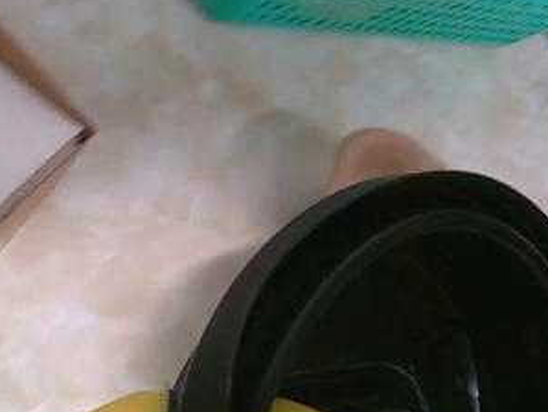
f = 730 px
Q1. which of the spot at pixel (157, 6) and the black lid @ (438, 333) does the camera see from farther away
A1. The spot at pixel (157, 6)

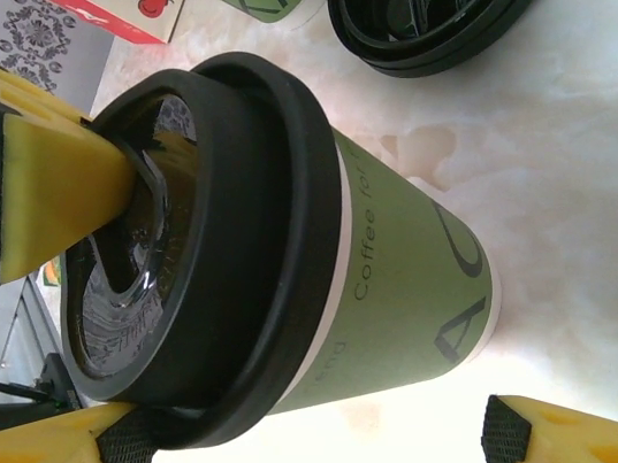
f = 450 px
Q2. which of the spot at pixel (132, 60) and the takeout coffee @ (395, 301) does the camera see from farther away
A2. The spot at pixel (132, 60)

